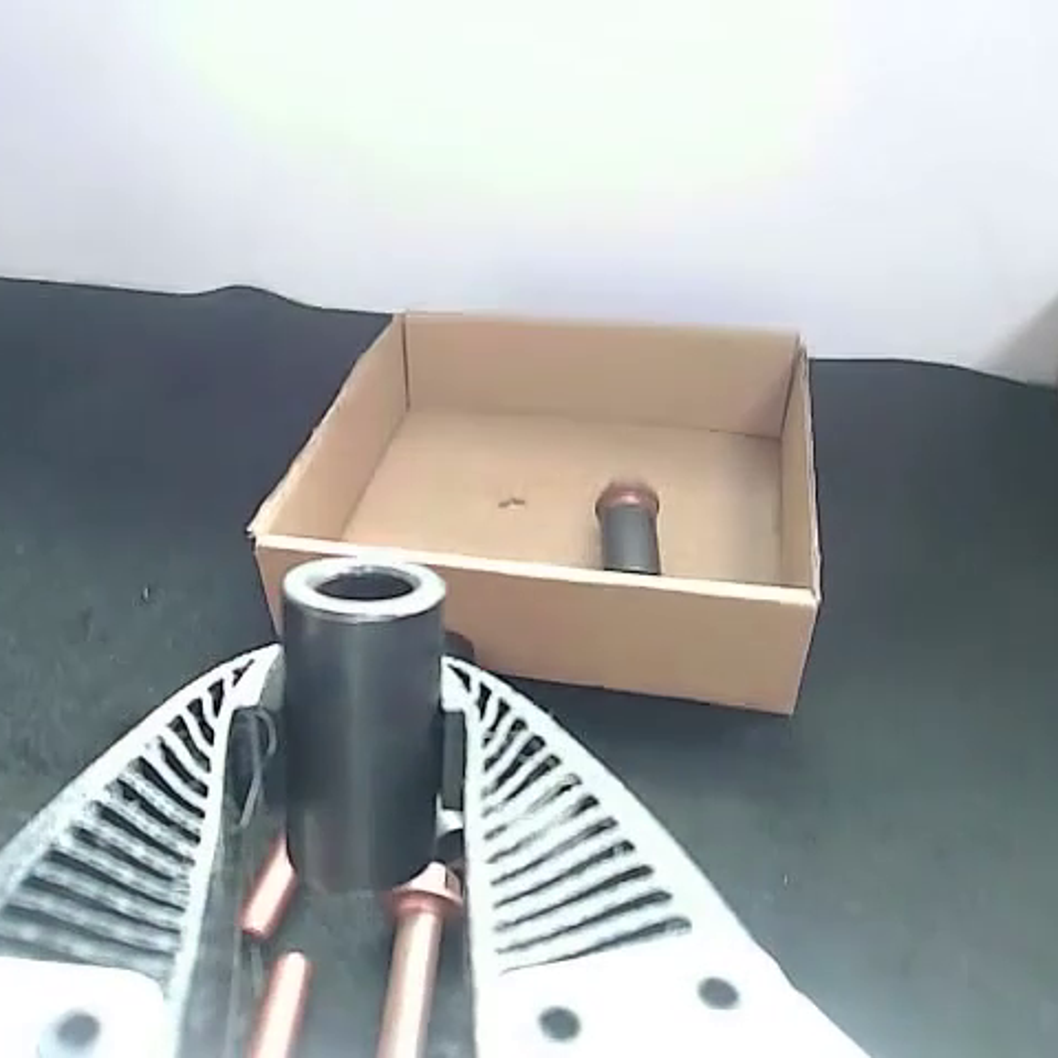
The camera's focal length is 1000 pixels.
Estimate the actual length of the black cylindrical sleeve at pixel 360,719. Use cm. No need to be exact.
4
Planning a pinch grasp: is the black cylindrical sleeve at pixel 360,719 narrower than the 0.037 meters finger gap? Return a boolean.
True
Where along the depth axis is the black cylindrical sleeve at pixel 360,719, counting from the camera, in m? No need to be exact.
0.11
